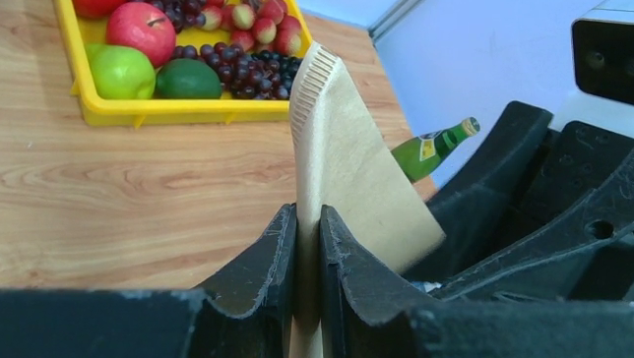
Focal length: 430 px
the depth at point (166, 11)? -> around 532 millimeters
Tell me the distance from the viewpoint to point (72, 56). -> around 419 millimeters
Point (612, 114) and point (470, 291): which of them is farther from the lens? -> point (612, 114)
